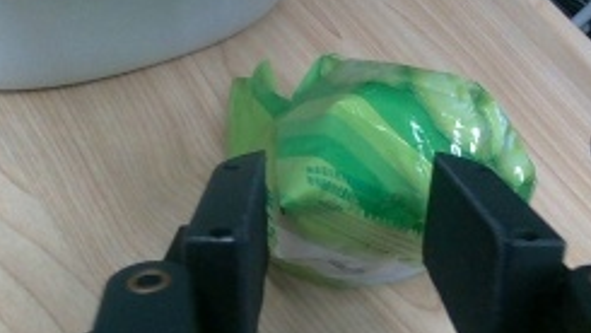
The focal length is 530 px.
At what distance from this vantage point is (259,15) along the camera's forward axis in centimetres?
21.7

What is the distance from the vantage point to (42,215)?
0.492ft

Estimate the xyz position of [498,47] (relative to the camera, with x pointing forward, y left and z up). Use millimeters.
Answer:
(296, -114, 67)

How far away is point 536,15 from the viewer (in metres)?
0.336

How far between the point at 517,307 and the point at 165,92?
0.147 m

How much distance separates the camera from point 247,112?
7.20 inches

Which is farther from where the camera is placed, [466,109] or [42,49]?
[42,49]

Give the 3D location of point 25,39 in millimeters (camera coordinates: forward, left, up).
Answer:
(146, 76, 35)

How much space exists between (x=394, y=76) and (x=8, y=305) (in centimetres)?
11.5

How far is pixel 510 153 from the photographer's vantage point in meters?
0.130

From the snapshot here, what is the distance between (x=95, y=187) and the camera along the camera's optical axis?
16.1cm

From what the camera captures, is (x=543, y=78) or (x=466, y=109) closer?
(x=466, y=109)

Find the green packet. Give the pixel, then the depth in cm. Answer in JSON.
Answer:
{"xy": [389, 174], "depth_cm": 11.4}

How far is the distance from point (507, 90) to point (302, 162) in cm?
20.1

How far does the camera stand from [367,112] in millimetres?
115

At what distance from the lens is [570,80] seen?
30.8cm

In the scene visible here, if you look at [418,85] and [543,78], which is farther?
[543,78]

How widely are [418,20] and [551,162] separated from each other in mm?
100
